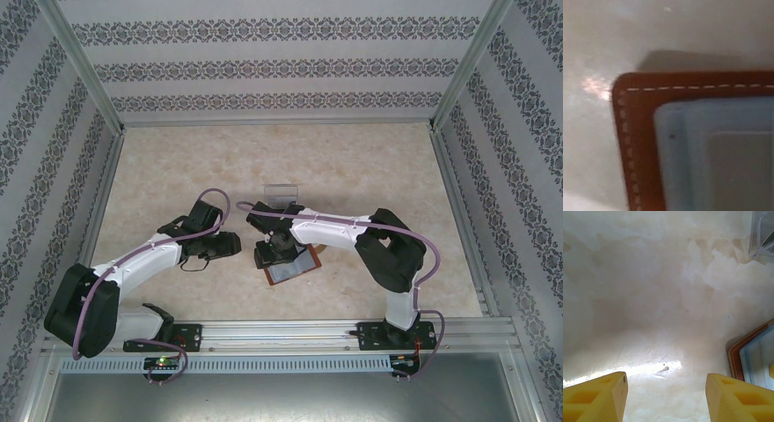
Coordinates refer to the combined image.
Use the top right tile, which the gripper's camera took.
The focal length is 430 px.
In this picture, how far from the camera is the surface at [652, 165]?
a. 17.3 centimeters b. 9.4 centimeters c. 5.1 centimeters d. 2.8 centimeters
b.
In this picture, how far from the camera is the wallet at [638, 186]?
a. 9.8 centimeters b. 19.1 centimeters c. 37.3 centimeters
a.
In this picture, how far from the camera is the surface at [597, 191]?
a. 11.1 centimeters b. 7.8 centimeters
a.
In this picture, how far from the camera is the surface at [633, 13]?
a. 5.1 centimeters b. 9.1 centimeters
b.
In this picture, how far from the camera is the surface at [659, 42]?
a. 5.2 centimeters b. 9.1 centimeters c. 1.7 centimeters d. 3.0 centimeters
b.
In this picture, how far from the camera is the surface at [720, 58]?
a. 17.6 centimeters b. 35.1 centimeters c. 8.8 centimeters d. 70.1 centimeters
c.
